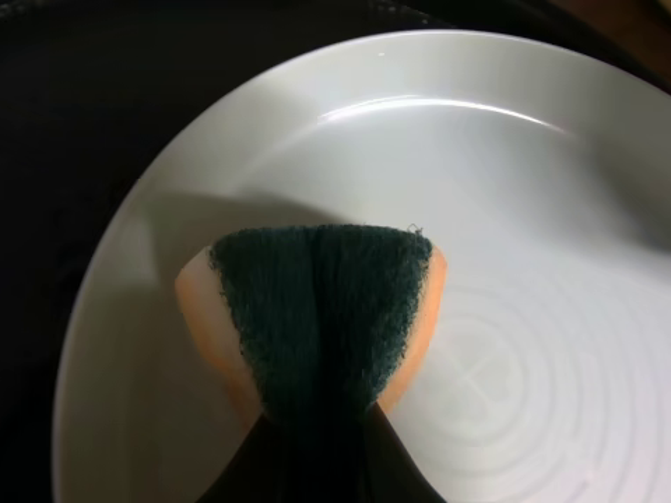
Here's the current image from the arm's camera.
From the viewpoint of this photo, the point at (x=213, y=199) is 12.2 centimeters away.
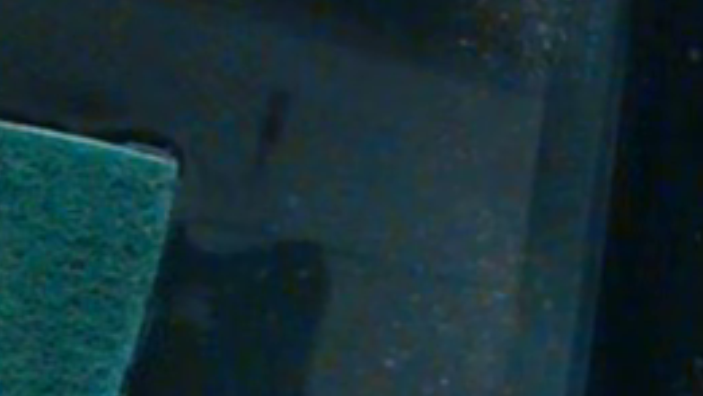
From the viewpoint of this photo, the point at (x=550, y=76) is 17.9 centimeters away.
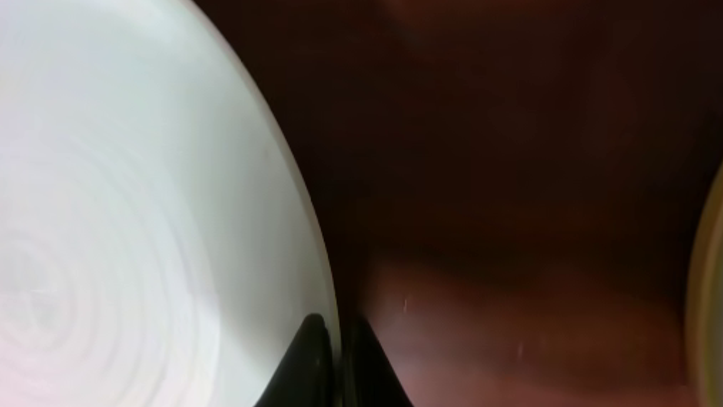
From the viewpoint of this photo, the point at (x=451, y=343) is 12.6 centimeters away.
